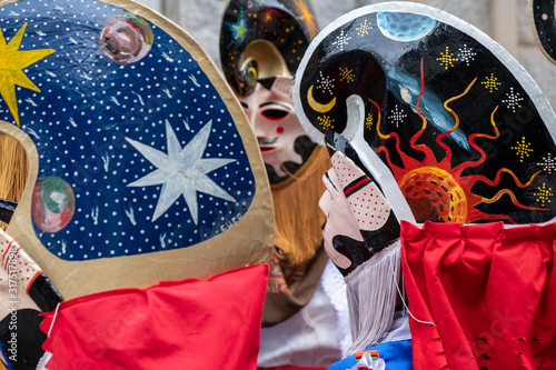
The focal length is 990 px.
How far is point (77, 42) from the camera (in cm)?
200.0
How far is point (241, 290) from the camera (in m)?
1.985
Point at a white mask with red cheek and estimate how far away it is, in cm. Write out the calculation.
Position in the image: (350, 208)
Edges: (349, 269), (350, 160)
Size in the image = sqrt((350 - 349)**2 + (269 - 160)**2) = 109 px
Physical size ~ 21.0 cm
Depth = focal length * physical size / size in the image = 990 * 21.0 / 109 = 190.7 cm
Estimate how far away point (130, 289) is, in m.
1.959
